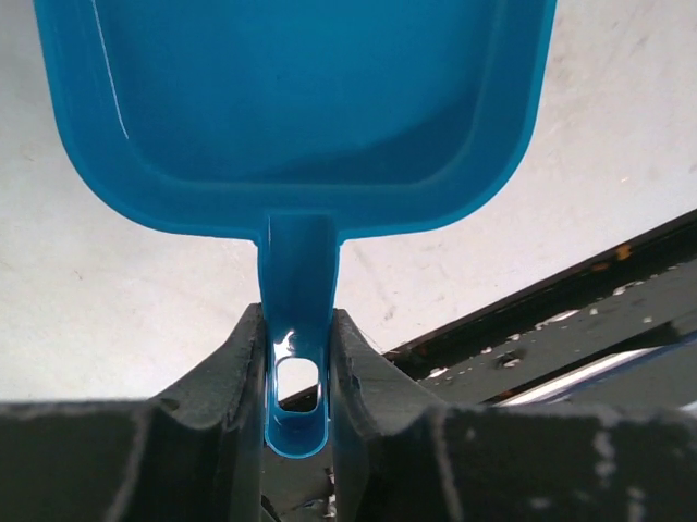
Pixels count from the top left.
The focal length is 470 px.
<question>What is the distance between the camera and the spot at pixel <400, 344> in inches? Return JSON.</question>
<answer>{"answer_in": 10.4}</answer>
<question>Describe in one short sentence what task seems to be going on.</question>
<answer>A gripper is holding a blue pan-like tool by its handle over a pale surface.</answer>
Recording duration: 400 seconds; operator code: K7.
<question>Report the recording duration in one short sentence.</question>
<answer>The recording duration is 400 seconds.</answer>
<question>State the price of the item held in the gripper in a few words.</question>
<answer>Can't tell from the photo</answer>
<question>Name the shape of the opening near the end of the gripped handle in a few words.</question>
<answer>A rounded, arch-like hole</answer>
